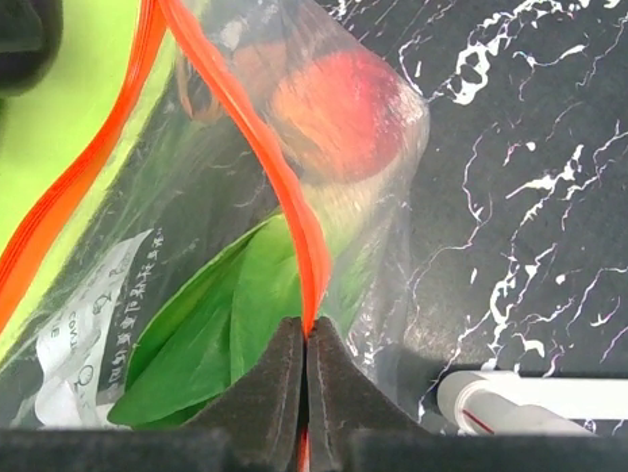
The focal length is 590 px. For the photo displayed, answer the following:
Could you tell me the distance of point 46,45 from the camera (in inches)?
10.93

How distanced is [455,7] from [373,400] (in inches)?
14.32

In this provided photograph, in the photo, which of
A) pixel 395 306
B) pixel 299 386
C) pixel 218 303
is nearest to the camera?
pixel 299 386

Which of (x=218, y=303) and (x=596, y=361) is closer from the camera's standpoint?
(x=218, y=303)

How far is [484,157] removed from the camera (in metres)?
0.390

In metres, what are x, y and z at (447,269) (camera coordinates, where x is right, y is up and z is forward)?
(0.088, -0.022, 0.384)

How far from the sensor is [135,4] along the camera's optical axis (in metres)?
0.377

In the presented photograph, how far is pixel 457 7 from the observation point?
0.396 m

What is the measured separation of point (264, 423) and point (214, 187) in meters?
0.278

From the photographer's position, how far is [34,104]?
1.200ft

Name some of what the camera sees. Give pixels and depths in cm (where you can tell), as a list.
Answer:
- zip-top bag [372,213]
- zipper [286,206]
- table [617,165]: 39.7 cm

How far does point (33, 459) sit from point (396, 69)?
38.4 cm

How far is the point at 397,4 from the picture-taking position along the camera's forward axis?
0.393 meters

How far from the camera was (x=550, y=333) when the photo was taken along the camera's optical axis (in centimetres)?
38.6

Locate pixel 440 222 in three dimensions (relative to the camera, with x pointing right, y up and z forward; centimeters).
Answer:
(8.3, 0.9, 38.5)

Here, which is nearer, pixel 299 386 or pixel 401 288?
pixel 299 386

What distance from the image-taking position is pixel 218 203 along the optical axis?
35.1 cm
